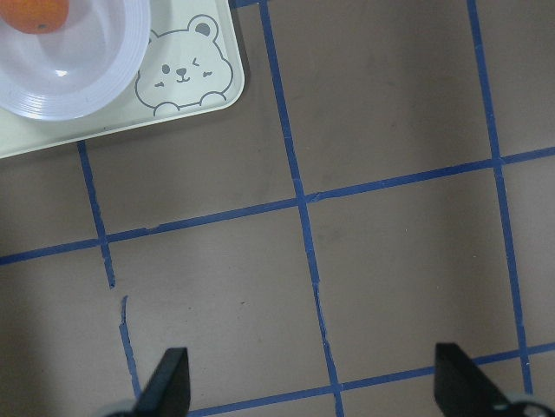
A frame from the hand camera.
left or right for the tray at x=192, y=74 left
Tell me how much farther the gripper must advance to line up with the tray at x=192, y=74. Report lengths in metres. 0.329
